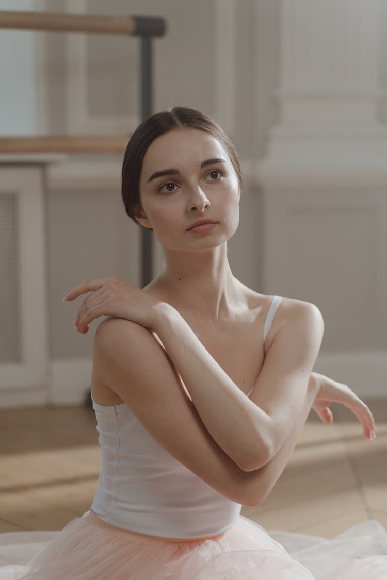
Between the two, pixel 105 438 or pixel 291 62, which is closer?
pixel 105 438

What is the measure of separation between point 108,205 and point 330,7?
1304mm

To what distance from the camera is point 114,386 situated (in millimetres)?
1360

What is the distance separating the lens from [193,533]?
1.45 m

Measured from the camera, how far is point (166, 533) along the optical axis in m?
1.44

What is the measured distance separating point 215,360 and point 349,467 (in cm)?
145

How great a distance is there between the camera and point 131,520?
145 centimetres

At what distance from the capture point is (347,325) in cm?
378

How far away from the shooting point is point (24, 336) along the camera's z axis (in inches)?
139

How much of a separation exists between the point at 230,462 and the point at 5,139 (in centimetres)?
212

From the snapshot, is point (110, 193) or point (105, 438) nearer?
point (105, 438)

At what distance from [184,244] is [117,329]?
0.18m

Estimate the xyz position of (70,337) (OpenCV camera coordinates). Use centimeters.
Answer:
(-53, 21, 364)

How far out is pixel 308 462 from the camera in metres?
2.83

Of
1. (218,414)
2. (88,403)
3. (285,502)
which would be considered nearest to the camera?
(218,414)

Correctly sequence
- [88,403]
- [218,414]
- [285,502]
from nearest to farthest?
[218,414]
[285,502]
[88,403]

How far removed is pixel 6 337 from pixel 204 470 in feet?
7.71

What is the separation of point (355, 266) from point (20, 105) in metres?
1.63

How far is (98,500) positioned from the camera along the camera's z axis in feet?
4.99

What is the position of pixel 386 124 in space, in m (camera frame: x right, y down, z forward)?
(0.86, -0.74, 3.74)

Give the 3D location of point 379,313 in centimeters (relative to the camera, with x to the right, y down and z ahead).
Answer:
(84, 11, 379)

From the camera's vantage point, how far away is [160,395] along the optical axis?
4.30ft

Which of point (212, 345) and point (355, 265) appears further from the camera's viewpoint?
point (355, 265)
